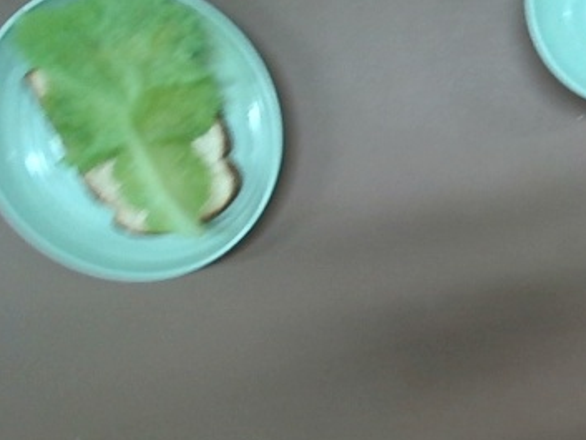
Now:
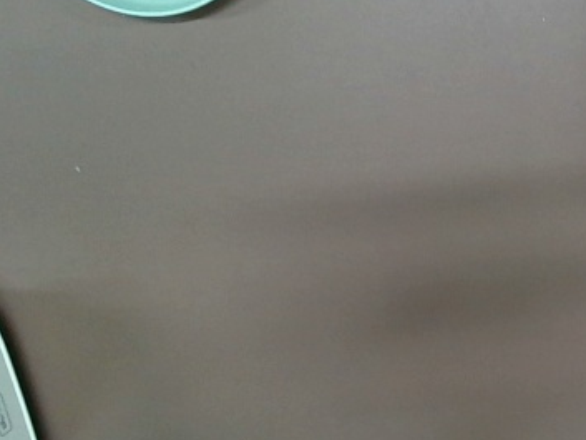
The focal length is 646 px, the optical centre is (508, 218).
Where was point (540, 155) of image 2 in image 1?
out of view
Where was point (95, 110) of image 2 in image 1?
[95, 376]
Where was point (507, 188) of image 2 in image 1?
[568, 415]
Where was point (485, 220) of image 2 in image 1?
out of view
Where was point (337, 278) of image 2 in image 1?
out of view
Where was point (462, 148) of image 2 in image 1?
[514, 377]
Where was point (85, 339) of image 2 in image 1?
out of view
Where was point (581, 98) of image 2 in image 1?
out of view
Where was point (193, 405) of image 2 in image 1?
out of view
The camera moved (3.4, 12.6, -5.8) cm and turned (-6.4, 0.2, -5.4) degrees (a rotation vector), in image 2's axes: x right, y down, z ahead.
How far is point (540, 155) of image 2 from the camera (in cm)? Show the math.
Same point in image 1: out of view, so can't triangulate
Estimated depth ≈ 56.1 cm
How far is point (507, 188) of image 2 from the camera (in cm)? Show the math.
Same point in image 1: (568, 415)
Lens distortion: small
Corrected for the turn = (568, 415) rotated by (6.4, -0.2, 5.4) degrees = (549, 343)
Parallax in y = 343 − 188 = 155 px
Pixels from centre = 343 − 218 = 125 px
Depth = (focal length × move down − pixels from centre × move ahead) / parallax = (646 × 12.6 − 125 × (-5.8)) / 155 = (8139.6 − (-725)) / 155 = 8864.6 / 155 = 57.2 cm
